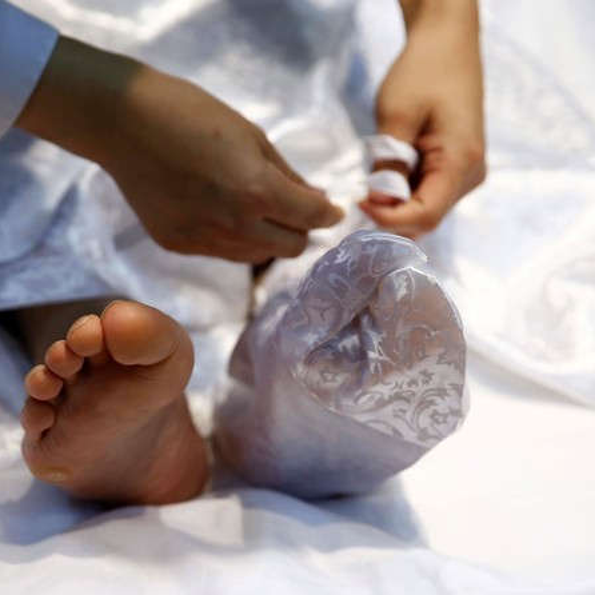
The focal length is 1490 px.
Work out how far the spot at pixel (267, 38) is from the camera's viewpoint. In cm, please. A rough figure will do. 132
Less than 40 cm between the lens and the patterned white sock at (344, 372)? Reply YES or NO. NO
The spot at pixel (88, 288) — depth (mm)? 1179
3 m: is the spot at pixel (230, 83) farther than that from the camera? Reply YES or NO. NO
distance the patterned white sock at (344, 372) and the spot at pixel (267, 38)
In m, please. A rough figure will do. 0.43
